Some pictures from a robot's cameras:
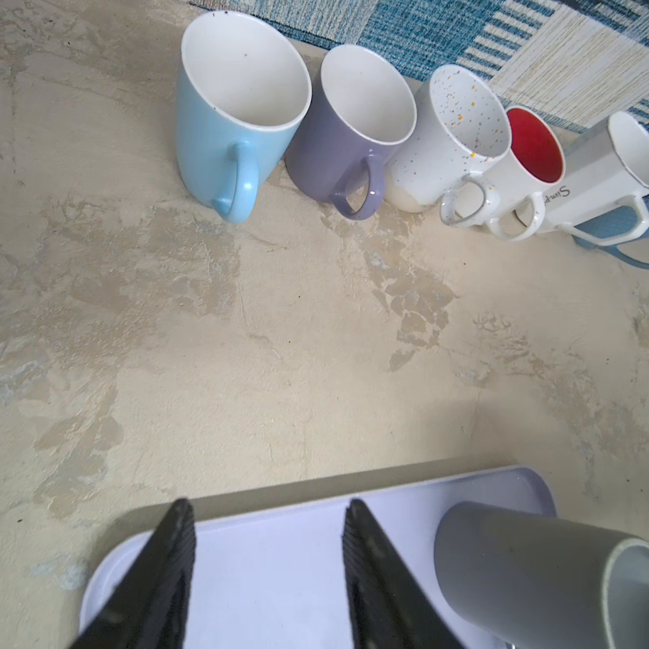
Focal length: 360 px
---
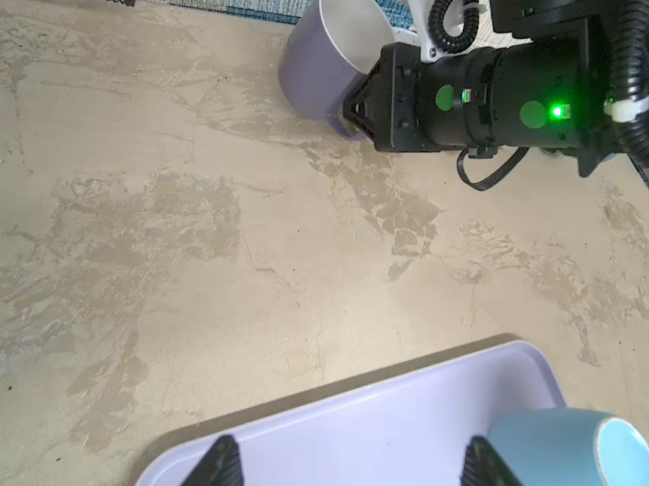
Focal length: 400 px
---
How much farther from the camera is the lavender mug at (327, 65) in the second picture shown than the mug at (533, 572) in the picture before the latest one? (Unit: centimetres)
11.8 cm
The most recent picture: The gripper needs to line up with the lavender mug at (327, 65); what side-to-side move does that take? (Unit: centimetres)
1.9 cm to the left
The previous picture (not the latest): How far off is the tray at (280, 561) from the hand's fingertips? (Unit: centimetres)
18.4 cm
